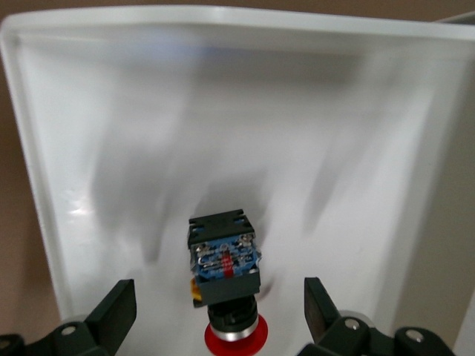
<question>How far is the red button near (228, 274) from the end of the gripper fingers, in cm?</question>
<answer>2 cm.</answer>
